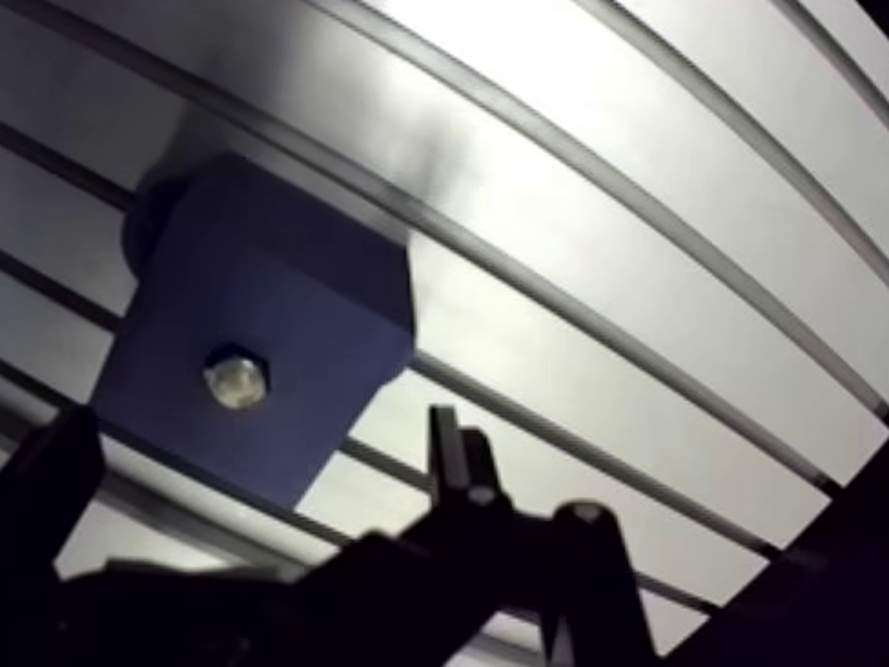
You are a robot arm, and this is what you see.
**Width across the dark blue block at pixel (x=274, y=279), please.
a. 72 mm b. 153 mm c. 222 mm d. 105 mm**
a.

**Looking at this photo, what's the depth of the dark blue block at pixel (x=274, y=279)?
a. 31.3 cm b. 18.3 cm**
b.

